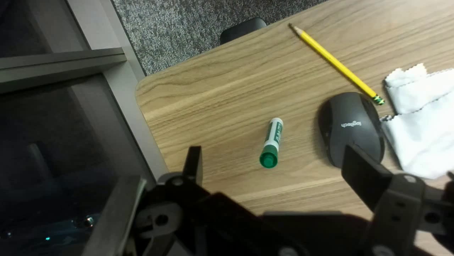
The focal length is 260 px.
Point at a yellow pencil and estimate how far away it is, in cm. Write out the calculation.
Position in the image: (337, 63)
Edge pixels: (290, 23), (383, 104)
Size in pixels = √((383 − 290)² + (104 − 23)²) = 123 px
Physical size ≈ 14.7 cm
Distance = focal length × physical size / size in pixels = 260 × 14.7 / 123 = 31.1 cm
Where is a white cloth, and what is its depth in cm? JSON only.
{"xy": [422, 131], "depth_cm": 30.8}
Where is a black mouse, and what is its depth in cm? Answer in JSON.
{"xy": [350, 128], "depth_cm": 29.9}
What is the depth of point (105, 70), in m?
1.17
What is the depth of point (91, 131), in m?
1.08
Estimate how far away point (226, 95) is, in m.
0.36
